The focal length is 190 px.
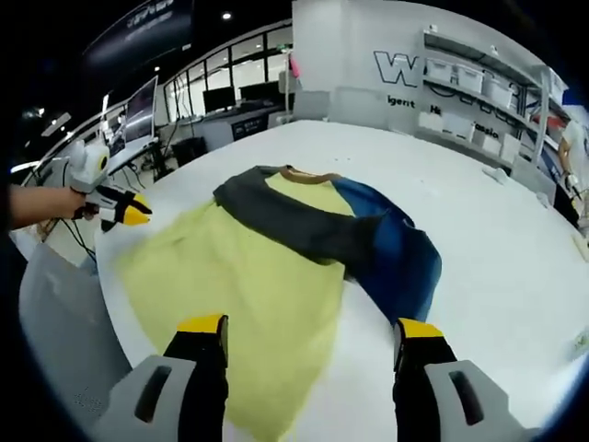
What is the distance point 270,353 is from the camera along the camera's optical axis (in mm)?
148

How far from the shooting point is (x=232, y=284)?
0.680 feet

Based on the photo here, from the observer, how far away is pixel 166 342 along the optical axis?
146 mm

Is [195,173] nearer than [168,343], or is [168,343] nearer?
[168,343]

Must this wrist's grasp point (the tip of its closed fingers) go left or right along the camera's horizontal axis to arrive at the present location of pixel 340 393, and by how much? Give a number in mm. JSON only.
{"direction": "right", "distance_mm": 19}

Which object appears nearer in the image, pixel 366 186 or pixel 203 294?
pixel 203 294

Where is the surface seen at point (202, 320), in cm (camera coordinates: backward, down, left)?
(-8.5, 4.8, 5.5)

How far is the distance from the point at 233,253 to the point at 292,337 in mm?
131

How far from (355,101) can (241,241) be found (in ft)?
4.943

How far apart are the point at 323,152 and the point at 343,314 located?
19.30 inches

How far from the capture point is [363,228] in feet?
0.720

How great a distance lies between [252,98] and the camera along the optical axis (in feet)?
9.794

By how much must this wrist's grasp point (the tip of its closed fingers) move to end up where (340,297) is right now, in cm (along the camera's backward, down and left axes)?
(-5.8, 1.2, -2.3)

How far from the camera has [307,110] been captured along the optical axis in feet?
7.156

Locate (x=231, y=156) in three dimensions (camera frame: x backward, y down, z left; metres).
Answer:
(-0.579, -0.247, 0.246)

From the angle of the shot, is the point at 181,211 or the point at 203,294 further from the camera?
the point at 181,211

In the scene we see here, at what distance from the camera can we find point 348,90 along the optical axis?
1212 millimetres

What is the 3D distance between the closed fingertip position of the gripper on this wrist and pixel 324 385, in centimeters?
7.8

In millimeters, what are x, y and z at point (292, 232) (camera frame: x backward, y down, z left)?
(-271, 3, 19)

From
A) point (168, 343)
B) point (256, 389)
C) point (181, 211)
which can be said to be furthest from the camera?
point (181, 211)

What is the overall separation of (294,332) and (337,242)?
0.378 ft

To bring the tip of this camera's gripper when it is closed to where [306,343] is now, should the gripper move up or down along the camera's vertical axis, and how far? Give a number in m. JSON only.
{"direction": "down", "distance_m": 0.043}

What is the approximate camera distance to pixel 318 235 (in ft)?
0.834

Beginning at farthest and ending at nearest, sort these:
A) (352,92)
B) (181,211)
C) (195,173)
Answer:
1. (352,92)
2. (195,173)
3. (181,211)

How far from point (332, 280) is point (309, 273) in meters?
0.030

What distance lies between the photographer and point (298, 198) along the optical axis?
34.3 centimetres

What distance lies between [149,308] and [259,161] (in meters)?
0.451
